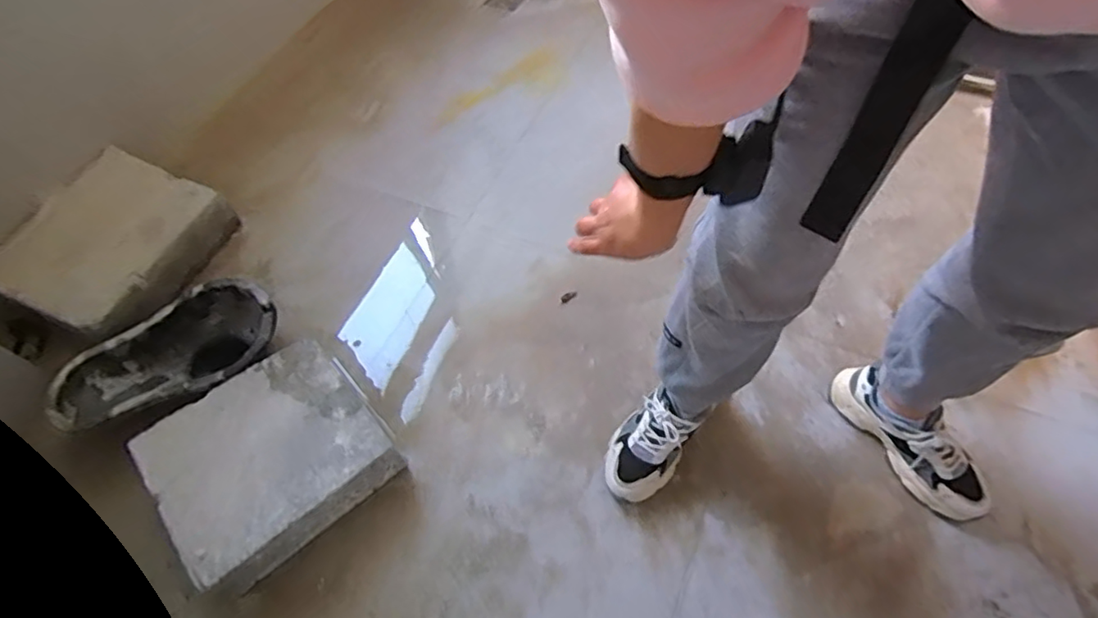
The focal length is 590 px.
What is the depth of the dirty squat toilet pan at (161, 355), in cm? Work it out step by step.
Edges: (52, 425), (271, 297)
True span ≈ 42.7 cm
Apparent span = sqrt((271 - 52)^2 + (425 - 297)^2) = 254 px
Distance from the camera = focal length * true span / apparent span = 590 * 42.7 / 254 = 99.2 cm
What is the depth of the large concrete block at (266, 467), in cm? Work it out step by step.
Edges: (167, 529), (368, 399)
True span ≈ 36.8 cm
Apparent span = sqrt((368 - 167)^2 + (529 - 399)^2) = 239 px
Distance from the camera = focal length * true span / apparent span = 590 * 36.8 / 239 = 90.8 cm
